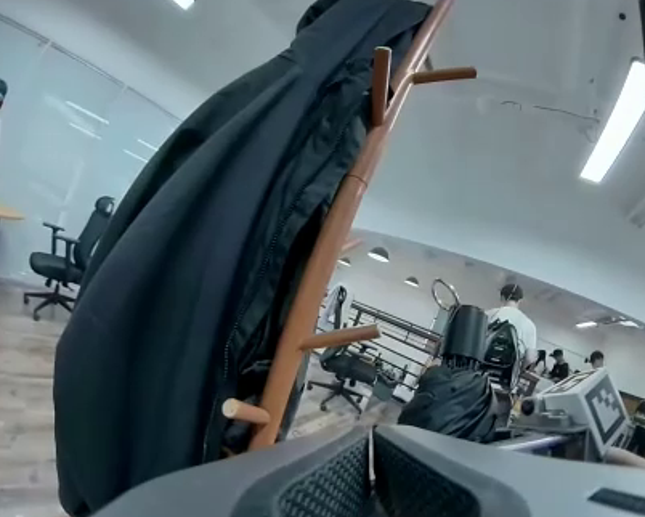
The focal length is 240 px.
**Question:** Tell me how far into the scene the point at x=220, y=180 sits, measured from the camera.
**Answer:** Its depth is about 24.1 centimetres.

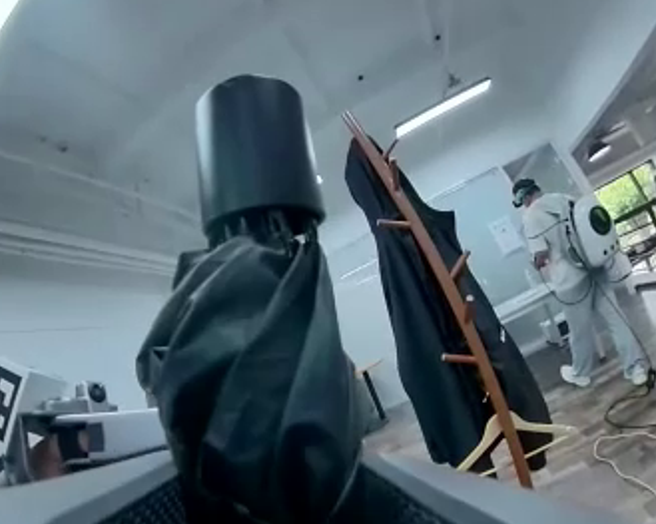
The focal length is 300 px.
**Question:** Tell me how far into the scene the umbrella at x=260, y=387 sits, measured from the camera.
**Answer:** Its depth is about 6.4 centimetres.

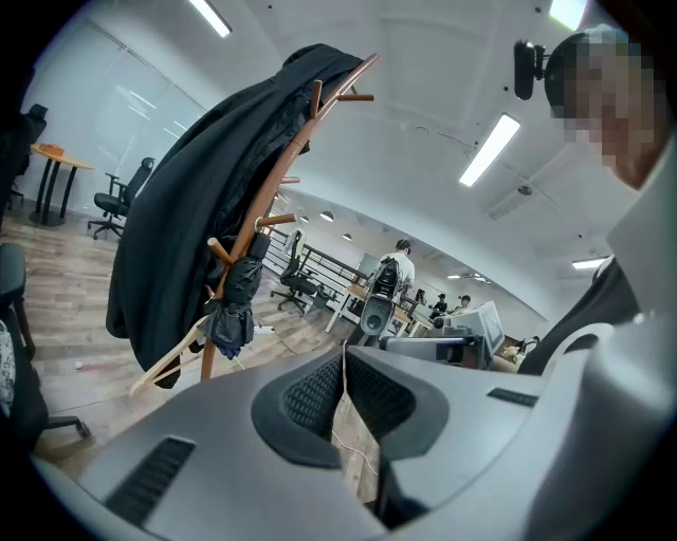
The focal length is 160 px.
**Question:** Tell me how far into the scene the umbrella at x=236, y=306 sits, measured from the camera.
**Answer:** Its depth is about 28.4 centimetres.

